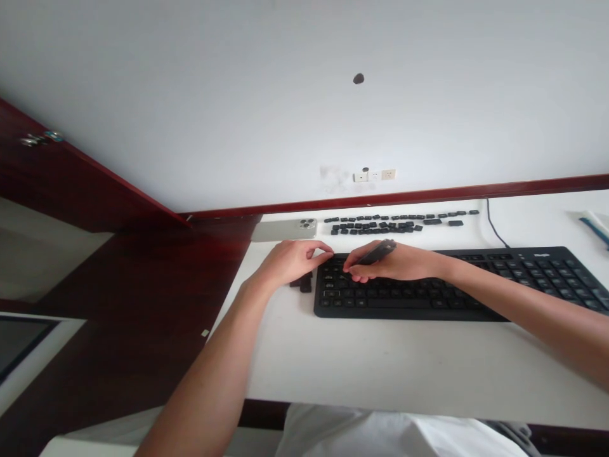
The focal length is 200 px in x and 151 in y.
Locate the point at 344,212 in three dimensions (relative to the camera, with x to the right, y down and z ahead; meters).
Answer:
(0.102, -0.053, 0.482)

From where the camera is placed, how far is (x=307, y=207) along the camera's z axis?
5.229 ft

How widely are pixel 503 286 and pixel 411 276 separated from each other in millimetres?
93

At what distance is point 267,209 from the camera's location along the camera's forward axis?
1.733 m

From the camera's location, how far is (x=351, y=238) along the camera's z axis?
1.385ft

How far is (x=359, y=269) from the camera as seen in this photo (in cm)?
27.9

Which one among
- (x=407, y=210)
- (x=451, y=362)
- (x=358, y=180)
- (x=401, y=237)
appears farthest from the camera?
(x=358, y=180)

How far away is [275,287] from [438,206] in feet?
1.380

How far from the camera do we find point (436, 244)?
13.76 inches

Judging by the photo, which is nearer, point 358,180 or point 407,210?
point 407,210

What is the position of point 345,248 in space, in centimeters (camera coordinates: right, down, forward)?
(8.6, 5.5, 39.8)

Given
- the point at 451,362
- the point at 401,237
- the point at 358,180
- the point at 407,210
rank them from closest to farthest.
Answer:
the point at 451,362 → the point at 401,237 → the point at 407,210 → the point at 358,180

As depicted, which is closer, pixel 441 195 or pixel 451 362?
pixel 451 362

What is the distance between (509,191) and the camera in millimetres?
1133

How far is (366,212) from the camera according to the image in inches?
18.25

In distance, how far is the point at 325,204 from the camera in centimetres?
154.1

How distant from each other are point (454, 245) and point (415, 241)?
0.231ft

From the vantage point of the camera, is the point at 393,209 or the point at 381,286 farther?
the point at 393,209

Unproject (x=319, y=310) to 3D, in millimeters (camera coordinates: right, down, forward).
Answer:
(27, 179, 327)

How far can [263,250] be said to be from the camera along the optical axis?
474 mm

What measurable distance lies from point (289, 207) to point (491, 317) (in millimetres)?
1463

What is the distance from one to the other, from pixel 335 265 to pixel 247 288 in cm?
16.2

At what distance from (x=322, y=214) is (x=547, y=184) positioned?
1.545m
